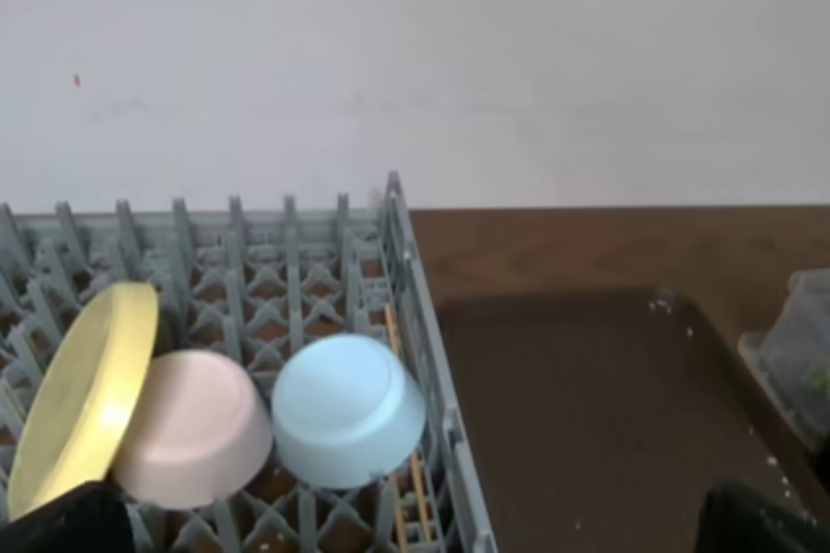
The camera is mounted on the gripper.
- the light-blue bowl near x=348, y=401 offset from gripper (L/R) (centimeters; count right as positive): -3.9
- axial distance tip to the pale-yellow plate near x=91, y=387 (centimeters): 23.9
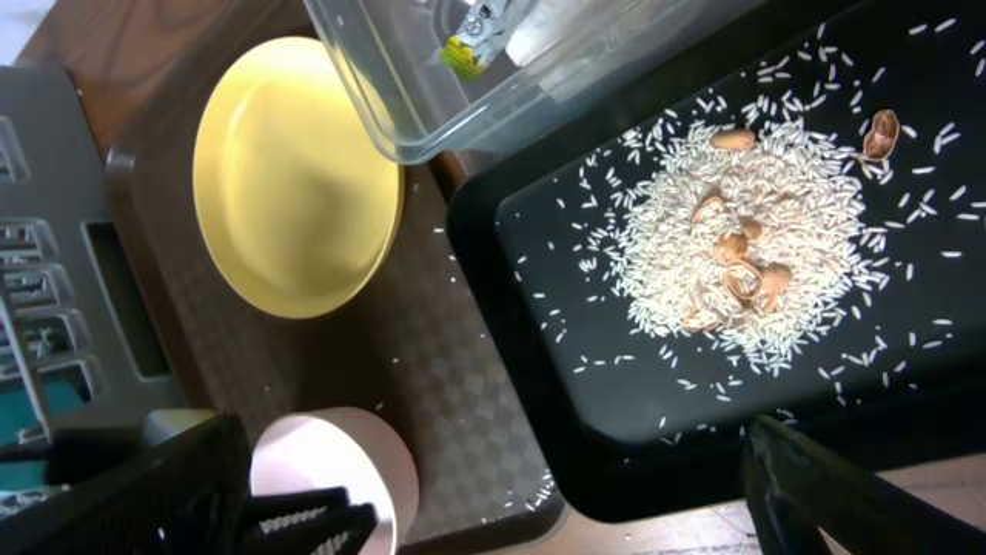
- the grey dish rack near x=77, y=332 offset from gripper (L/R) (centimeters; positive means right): -32.4
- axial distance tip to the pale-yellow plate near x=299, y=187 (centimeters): 27.2
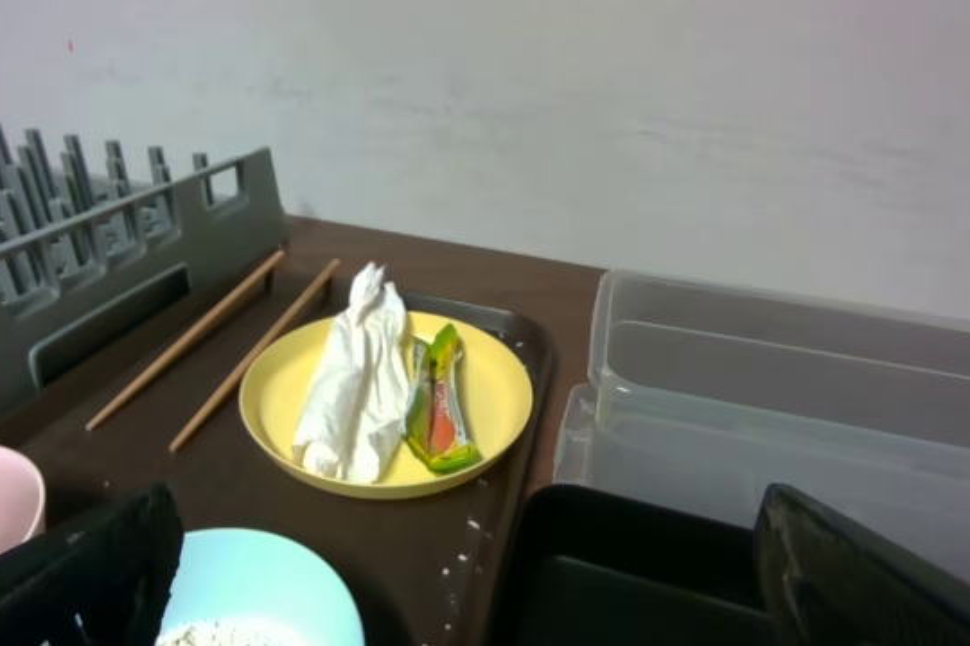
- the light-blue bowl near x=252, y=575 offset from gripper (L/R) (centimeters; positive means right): -8.6
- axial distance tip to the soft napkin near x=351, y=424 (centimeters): 21.2
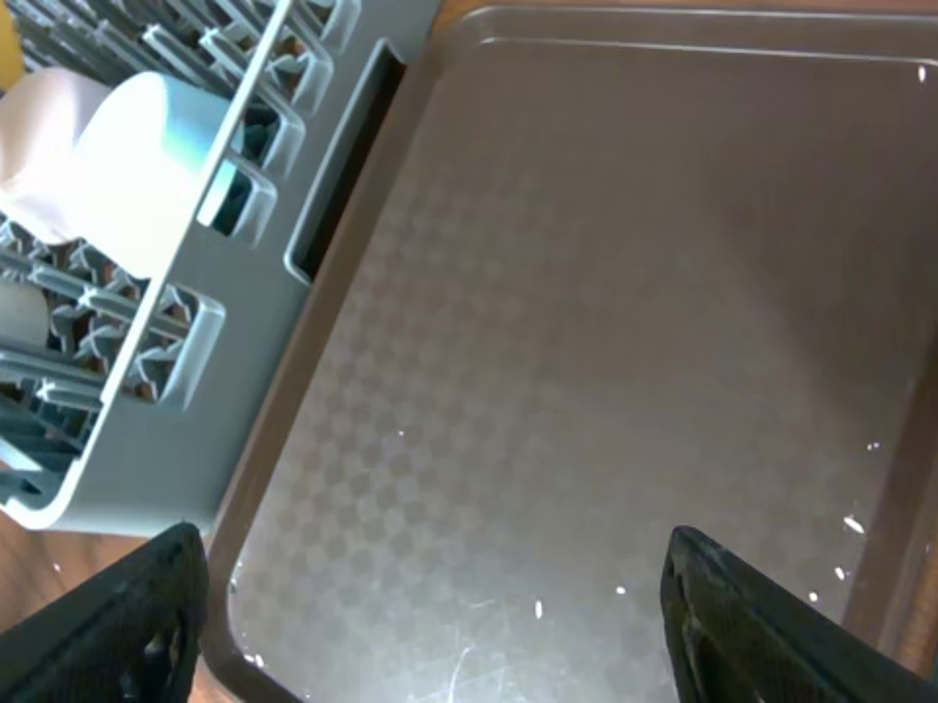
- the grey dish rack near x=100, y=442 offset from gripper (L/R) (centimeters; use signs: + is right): -15.3
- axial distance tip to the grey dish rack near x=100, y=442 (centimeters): 17.7
